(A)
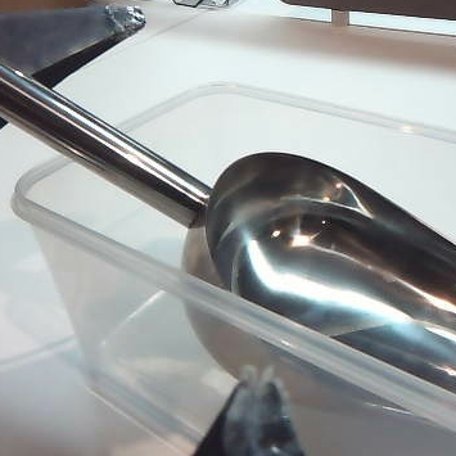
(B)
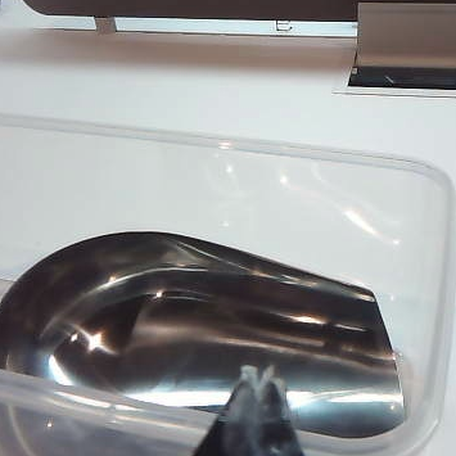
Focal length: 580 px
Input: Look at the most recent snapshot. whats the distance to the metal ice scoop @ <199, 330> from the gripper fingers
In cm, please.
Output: approx 16.7 cm
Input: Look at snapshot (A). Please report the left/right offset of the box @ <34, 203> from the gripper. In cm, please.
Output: My estimate is 10.0 cm to the left.
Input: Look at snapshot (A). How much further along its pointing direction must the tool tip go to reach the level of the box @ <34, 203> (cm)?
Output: It's 12.4 cm.
